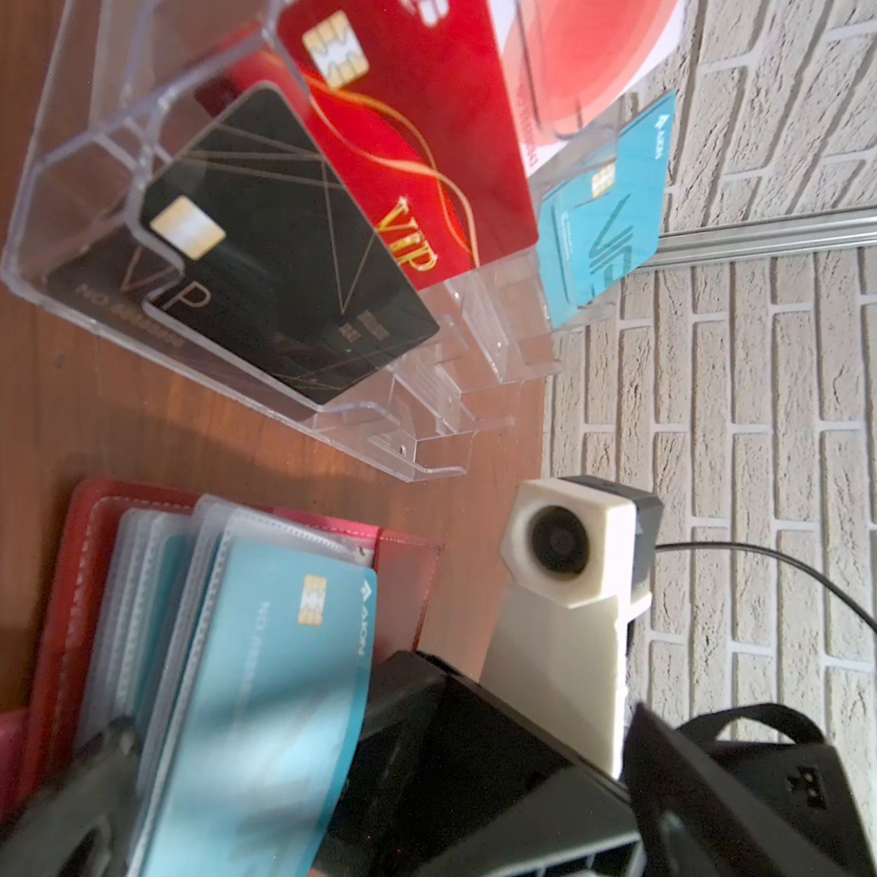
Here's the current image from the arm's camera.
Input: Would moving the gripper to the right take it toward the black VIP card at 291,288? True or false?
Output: false
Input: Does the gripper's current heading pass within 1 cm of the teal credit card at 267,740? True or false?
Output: false
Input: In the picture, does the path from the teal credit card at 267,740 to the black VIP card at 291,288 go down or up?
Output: up
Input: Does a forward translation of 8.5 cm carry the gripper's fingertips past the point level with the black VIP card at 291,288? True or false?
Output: true
